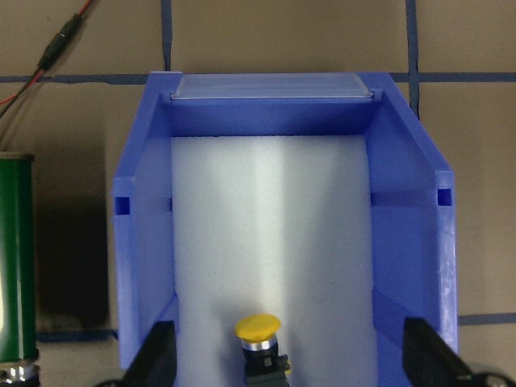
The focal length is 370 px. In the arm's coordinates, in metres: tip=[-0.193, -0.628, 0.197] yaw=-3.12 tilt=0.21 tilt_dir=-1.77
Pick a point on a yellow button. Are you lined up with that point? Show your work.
Yellow button: at (256, 328)
Going straight down, the gripper lands at: (265, 277)
Gap right in the picture ~ -0.010 m
Gap up in the picture ~ -0.038 m
Picture right, in the arm's axes = (cos(yaw), sin(yaw)) = (cos(-3.12), sin(-3.12)) = (-1.000, -0.022)
Picture up, in the arm's axes = (-sin(yaw), cos(yaw)) = (0.022, -1.000)
Move = gap right * picture right + gap up * picture up = -0.010 * (-1.000, -0.022) + (-0.038) * (0.022, -1.000) = (0.009, 0.038) m
Target = tip + move = (-0.193, -0.628) + (0.009, 0.038) = (-0.184, -0.590) m
Distance to move = sqrt(0.009**2 + 0.038**2) = 0.039 m
Lined up (within 0.02 m)? 0.039 >= 0.02, so no
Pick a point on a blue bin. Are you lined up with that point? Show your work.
Blue bin: at (337, 104)
Going straight down, the gripper lands at: (265, 277)
Gap right in the picture ~ 0.058 m
Gap up in the picture ~ 0.140 m
Picture right, in the arm's axes = (cos(yaw), sin(yaw)) = (cos(-3.12), sin(-3.12)) = (-1.000, -0.022)
Picture up, in the arm's axes = (-sin(yaw), cos(yaw)) = (0.022, -1.000)
Move = gap right * picture right + gap up * picture up = 0.058 * (-1.000, -0.022) + 0.140 * (0.022, -1.000) = (-0.055, -0.141) m
Target = tip + move = (-0.193, -0.628) + (-0.055, -0.141) = (-0.248, -0.769) m
Distance to move = sqrt((-0.055)**2 + (-0.141)**2) = 0.151 m
Lined up (within 0.02 m)? 0.151 >= 0.02, so no
